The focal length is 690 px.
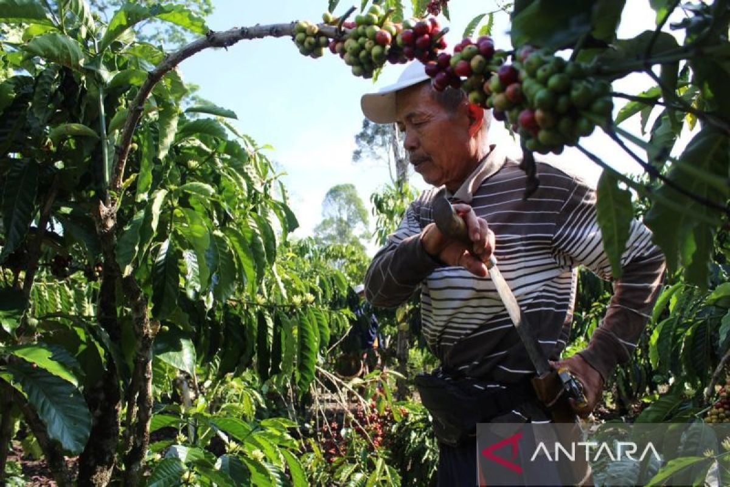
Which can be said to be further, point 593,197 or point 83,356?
point 83,356

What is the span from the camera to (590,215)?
1583 millimetres

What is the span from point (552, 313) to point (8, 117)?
1464 mm

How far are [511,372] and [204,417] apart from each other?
1.10 meters

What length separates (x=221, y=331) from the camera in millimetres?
2447

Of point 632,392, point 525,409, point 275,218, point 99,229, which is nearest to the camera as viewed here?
point 525,409

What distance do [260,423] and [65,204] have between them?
1001 millimetres

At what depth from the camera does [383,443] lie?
4.84m

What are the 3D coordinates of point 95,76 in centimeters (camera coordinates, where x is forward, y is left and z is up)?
(176, 69, 43)

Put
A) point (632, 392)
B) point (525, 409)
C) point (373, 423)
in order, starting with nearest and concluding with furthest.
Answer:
point (525, 409) → point (373, 423) → point (632, 392)

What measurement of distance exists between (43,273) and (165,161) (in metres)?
1.57

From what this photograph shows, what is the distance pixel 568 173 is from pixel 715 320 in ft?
3.77

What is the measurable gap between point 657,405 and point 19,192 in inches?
68.4

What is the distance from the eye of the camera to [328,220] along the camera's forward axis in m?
52.4

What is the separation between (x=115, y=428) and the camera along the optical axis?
197 cm

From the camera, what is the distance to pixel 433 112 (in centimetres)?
160

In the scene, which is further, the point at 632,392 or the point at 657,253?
the point at 632,392

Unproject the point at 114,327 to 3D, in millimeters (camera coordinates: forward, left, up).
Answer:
(2082, 754, -252)

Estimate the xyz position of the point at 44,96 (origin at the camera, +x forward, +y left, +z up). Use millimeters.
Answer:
(1768, 821, 376)

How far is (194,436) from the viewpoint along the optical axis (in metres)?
2.59

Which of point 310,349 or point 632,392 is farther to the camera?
point 632,392

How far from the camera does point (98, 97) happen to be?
70.4 inches

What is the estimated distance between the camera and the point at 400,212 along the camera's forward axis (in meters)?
7.82
